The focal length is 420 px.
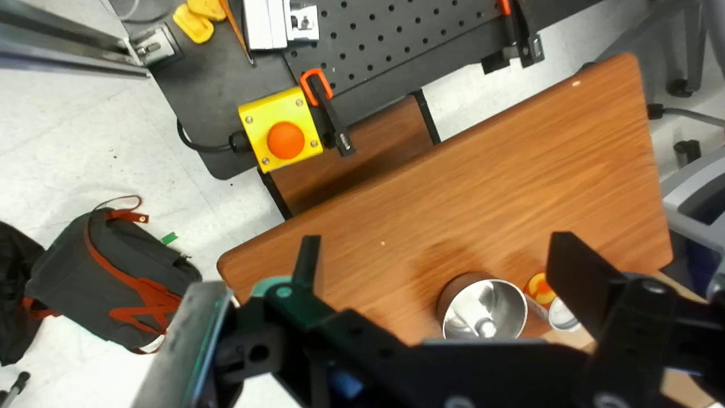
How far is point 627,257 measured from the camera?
658 millimetres

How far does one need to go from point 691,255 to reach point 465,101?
2.392 feet

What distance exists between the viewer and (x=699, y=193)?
1.072 m

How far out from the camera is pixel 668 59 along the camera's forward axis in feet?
4.754

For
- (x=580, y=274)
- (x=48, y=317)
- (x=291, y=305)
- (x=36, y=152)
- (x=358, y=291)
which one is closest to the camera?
(x=291, y=305)

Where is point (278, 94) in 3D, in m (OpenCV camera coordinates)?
(-0.094, -0.124, 0.463)

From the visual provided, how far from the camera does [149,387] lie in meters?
0.081

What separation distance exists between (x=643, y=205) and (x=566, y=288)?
0.607 m

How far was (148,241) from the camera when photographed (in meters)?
1.147

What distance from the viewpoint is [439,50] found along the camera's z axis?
53.2 centimetres

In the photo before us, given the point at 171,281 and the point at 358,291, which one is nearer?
the point at 358,291

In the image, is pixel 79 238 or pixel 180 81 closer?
pixel 180 81

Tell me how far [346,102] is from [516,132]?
0.741 ft

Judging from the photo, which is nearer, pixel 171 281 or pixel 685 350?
pixel 685 350

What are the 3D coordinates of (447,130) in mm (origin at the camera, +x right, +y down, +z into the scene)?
(274, -244, 1347)

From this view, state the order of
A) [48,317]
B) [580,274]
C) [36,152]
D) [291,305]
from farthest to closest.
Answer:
1. [48,317]
2. [36,152]
3. [580,274]
4. [291,305]

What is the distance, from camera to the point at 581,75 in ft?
1.824

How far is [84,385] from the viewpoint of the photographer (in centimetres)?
127.0

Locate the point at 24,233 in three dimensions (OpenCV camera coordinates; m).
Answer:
(-0.899, 0.074, 1.103)

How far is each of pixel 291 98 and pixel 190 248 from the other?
0.920 metres

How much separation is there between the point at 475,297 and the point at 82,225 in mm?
1019

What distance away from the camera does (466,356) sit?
9.2 centimetres

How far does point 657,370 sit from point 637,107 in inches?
24.53
